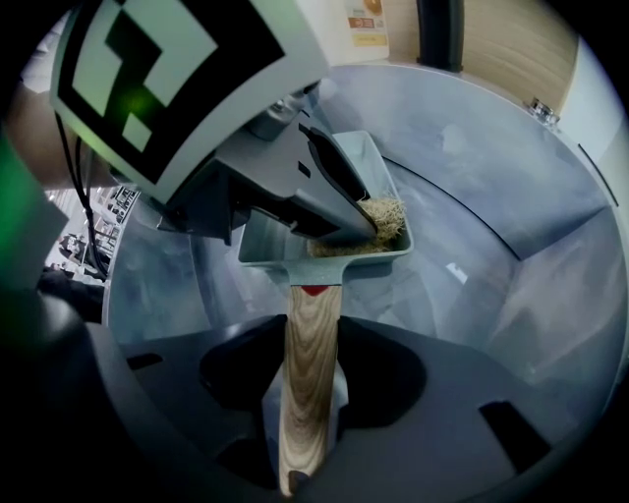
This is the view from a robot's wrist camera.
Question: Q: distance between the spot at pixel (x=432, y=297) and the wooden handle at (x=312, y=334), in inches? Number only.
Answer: 4.5

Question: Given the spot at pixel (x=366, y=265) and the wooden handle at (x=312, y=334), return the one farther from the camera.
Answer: spot at pixel (x=366, y=265)

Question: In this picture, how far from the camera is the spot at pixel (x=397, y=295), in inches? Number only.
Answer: 4.9

